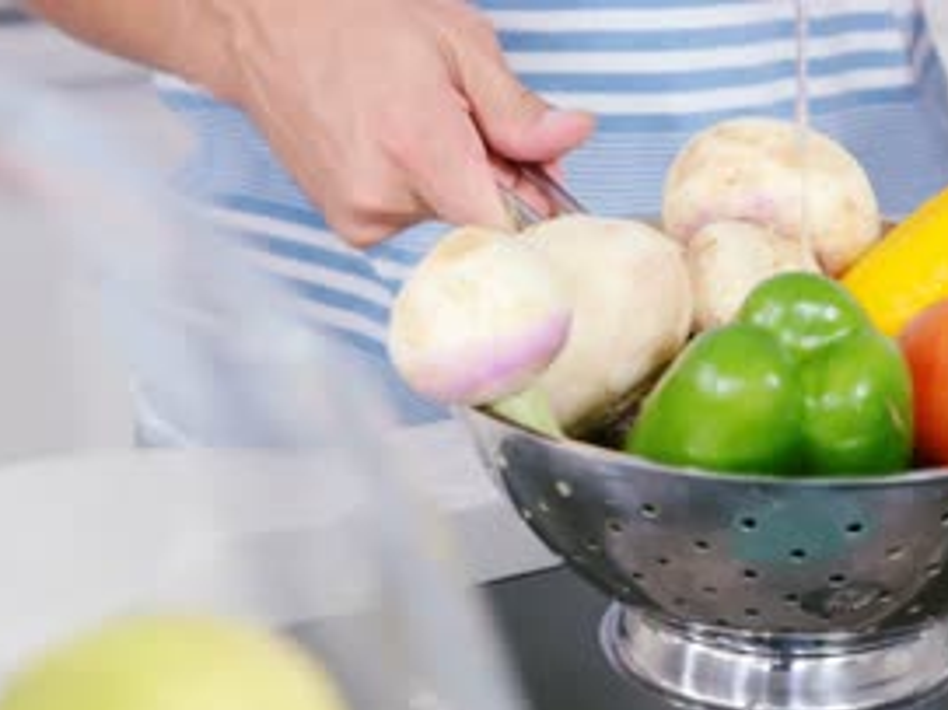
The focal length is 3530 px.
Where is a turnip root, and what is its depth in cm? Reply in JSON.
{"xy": [610, 313], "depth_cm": 129.8}
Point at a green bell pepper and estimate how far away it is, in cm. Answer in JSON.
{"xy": [785, 389], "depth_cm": 125.2}
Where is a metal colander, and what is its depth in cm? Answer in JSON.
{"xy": [802, 564], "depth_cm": 123.2}
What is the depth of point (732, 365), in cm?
125.2
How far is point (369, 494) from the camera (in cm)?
80.4
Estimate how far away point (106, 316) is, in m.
0.81
